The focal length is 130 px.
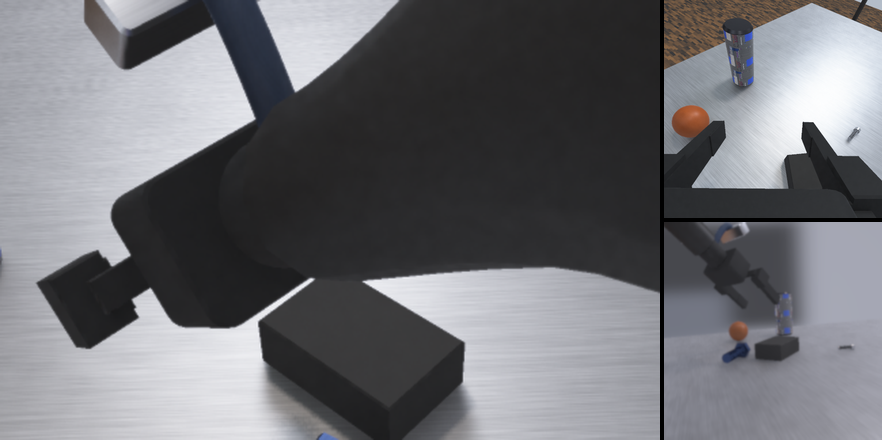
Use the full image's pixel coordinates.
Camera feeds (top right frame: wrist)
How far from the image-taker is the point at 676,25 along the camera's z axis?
189.1 cm

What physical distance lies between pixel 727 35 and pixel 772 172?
247 millimetres

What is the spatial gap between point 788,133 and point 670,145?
21.8 centimetres

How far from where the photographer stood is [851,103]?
34.1 centimetres

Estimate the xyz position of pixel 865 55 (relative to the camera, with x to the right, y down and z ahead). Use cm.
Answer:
(32.7, -18.9, 47.4)

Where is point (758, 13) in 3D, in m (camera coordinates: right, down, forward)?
(-0.256, -1.675, 2.366)

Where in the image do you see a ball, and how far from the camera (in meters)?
(690, 121), 0.215 meters

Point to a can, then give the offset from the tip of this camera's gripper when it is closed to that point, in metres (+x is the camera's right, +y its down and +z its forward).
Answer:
[740,50], offset (-0.050, -0.132, 0.092)

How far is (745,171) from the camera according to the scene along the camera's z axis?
23.0 cm

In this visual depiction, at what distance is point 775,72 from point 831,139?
0.224 metres

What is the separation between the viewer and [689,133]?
220mm

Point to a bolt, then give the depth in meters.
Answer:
[854,133], 0.283 meters

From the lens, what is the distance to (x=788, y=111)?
309 millimetres

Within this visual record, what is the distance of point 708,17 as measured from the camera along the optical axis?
6.888 ft

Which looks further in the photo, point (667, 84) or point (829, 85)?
point (829, 85)

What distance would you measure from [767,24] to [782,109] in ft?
1.291

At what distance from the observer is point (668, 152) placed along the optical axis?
235 millimetres

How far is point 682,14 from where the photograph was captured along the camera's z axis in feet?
6.788
